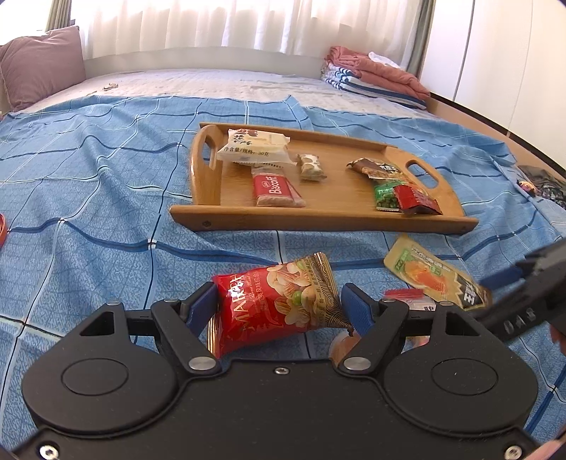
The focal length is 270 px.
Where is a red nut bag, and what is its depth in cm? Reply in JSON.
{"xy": [268, 304], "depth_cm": 13.1}
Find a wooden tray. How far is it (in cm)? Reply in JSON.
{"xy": [340, 202], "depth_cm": 29.6}
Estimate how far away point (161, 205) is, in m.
0.240
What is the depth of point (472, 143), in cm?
75.9
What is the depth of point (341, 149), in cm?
43.6
